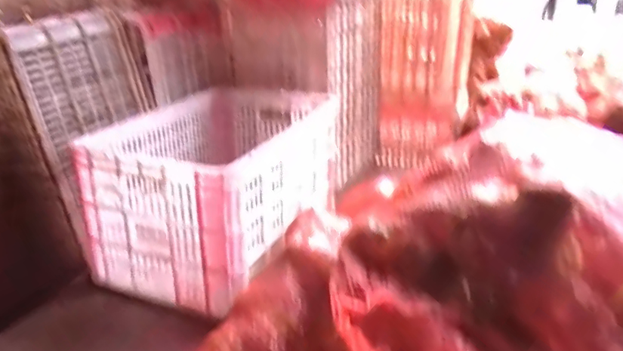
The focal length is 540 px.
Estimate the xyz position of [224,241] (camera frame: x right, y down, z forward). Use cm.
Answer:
(-14.3, 10.9, 88.3)

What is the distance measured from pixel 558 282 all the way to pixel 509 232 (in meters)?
0.091

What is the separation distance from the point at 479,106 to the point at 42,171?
1132 millimetres

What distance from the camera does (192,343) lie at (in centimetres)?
86.7

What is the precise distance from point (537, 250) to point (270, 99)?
2.607 ft

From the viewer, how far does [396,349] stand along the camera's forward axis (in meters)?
0.735

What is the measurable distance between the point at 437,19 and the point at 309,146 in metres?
0.700

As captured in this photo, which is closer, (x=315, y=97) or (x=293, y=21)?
(x=315, y=97)

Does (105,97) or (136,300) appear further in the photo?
(105,97)

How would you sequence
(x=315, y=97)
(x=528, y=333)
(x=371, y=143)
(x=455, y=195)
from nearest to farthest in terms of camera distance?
(x=528, y=333)
(x=455, y=195)
(x=315, y=97)
(x=371, y=143)

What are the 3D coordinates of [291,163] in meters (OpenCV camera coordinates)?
(-0.039, -0.024, 1.047)

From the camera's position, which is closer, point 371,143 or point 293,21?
point 293,21

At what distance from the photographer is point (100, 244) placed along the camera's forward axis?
99.9 centimetres

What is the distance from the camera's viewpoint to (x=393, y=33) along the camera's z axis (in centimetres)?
154.9

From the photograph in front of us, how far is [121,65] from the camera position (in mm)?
1116

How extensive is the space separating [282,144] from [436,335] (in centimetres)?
43.8

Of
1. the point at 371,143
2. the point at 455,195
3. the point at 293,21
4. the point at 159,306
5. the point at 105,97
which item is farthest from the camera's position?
the point at 371,143

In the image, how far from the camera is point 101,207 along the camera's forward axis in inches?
37.98

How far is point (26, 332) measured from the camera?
0.901 metres

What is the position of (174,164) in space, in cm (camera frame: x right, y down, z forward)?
(-22.0, -1.8, 85.1)

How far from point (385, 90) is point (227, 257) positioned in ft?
2.914

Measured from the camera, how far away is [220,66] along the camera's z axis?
144.4 centimetres

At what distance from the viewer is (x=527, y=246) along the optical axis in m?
0.774
